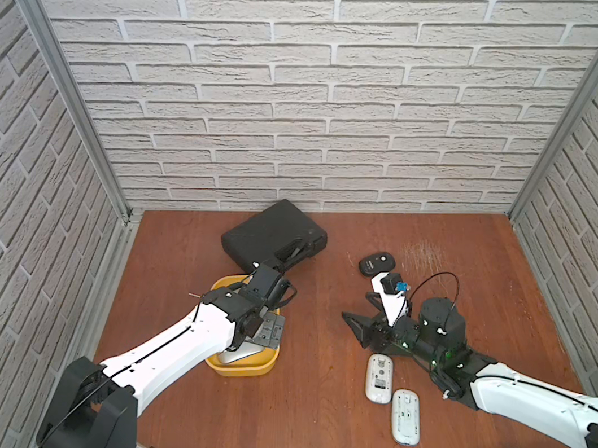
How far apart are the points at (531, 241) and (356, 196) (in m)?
0.526
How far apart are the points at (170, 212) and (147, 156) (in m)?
0.193
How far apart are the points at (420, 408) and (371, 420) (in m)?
0.106
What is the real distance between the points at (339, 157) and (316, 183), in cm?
10.7
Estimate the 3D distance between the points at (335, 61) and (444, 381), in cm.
70.5
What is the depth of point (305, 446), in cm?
82.3
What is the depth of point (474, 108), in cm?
100.6
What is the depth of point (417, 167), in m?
1.147
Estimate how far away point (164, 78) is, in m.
0.949
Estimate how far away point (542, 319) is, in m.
1.011
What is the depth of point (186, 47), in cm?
89.1
